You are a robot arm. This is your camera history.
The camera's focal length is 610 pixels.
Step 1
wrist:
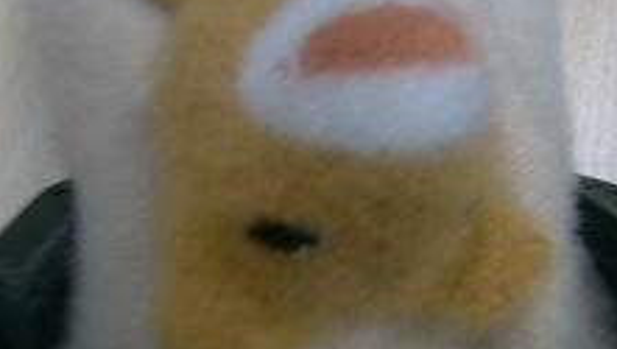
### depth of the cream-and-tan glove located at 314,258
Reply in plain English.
6.8 cm from the camera.

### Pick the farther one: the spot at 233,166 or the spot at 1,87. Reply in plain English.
It would be the spot at 1,87.

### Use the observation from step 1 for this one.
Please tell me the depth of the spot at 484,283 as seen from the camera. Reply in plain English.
The depth is 7.2 cm.

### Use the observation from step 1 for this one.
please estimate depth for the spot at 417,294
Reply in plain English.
About 7.1 cm from the camera.

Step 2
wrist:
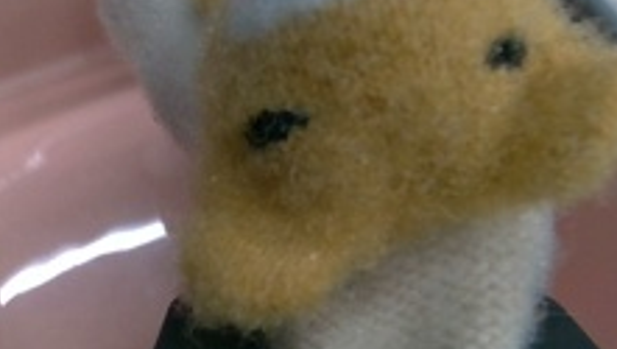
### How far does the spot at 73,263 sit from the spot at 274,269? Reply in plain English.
They're about 14.3 cm apart.

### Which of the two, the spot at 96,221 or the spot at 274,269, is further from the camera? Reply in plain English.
The spot at 96,221, it's more distant.

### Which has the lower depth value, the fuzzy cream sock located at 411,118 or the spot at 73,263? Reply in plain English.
The closer one is the fuzzy cream sock located at 411,118.

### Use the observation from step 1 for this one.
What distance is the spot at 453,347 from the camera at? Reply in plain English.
7.2 cm from the camera.

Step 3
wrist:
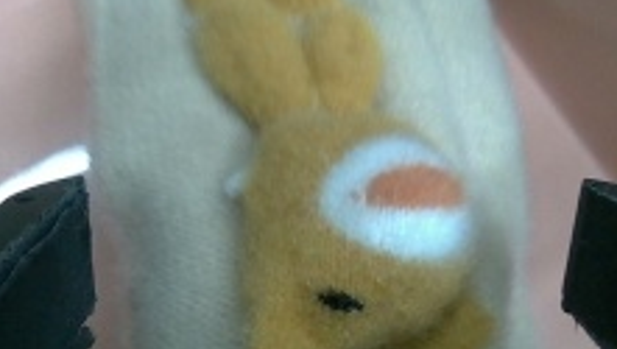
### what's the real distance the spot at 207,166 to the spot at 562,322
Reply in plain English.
Approximately 10.4 cm.

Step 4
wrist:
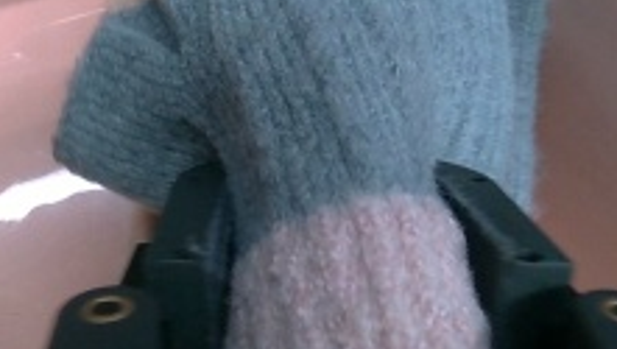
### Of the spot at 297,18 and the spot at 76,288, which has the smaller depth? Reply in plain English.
The spot at 297,18, by the look of it.

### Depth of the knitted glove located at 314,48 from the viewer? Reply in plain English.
The camera is 9.0 cm from the knitted glove located at 314,48.

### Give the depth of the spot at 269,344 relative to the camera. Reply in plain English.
Somewhere near 7.1 cm.

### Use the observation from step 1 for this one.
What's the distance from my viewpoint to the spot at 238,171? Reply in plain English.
I'd estimate 6.7 cm.

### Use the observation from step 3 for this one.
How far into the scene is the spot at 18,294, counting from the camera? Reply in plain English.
Depth: 7.0 cm.

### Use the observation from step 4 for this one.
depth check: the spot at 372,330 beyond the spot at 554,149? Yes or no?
no

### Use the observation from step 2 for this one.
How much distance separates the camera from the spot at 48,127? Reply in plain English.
Depth: 20.8 cm.

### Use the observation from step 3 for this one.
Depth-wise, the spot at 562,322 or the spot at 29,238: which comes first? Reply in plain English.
The spot at 29,238, it seems.

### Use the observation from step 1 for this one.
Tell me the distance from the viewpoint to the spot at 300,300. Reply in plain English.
Maybe 6.9 cm.

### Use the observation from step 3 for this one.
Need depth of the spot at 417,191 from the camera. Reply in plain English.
Estimated at 9.8 cm.

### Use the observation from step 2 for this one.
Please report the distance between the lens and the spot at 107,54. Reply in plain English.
Approximately 21.9 cm.

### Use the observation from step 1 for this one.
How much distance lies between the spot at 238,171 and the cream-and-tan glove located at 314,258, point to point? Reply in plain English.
Straight line: 1.3 cm.

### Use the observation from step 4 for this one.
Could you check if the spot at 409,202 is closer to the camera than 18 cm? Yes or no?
yes

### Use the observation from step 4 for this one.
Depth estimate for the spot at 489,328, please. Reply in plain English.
Looks like 7.6 cm.

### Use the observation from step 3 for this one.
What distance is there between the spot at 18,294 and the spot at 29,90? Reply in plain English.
About 10.0 cm, straight-line.

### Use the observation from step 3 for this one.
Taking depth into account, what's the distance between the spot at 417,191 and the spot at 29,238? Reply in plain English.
Roughly 5.8 cm.

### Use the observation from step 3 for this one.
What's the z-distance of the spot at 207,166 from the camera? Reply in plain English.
It's roughly 9.7 cm from the lens.

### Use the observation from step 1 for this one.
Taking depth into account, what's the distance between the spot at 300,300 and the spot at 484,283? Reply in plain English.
Best guess: 2.2 cm.

